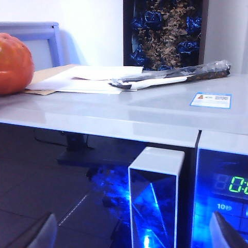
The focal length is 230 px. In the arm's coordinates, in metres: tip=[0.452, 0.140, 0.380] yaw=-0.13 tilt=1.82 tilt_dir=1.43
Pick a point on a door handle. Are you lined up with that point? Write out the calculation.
Door handle: pixel (155, 198)
Spot straight below the gripper: (135, 246)
Gap right in the picture ≈ 0.008 m
Gap up in the picture ≈ 0.065 m
Picture right, in the arm's axes = (cos(yaw), sin(yaw)) = (cos(-0.13), sin(-0.13)) = (0.992, -0.130)
Picture up, in the arm's axes = (-sin(yaw), cos(yaw)) = (0.130, 0.992)
Move = gap right × picture right + gap up × picture up = 0.008 × (0.992, -0.130) + 0.065 × (0.130, 0.992) = (0.016, 0.063) m
Target = tip + move = (0.452, 0.140) + (0.016, 0.063) = (0.468, 0.203) m
Length of the move = √(0.016² + 0.063²) = 0.065 m
Lined up (within 0.02 m)? 0.065 ≥ 0.02, so no
